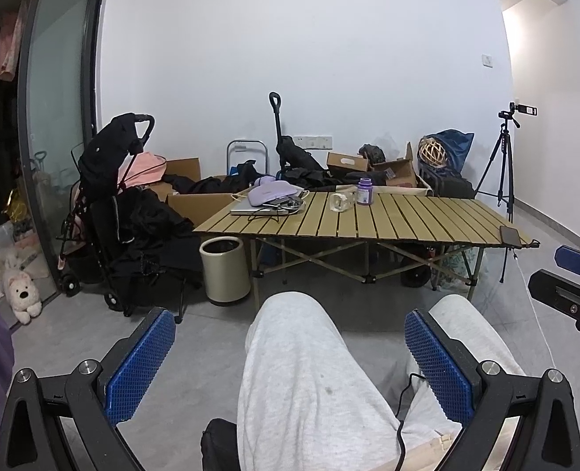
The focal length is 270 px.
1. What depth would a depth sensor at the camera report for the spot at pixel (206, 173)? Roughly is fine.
1921 millimeters.
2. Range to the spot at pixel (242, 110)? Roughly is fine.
I'd estimate 1705 millimeters.
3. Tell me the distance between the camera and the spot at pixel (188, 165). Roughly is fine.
Its depth is about 1894 millimeters.
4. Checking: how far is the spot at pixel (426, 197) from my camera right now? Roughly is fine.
1135 millimeters from the camera.
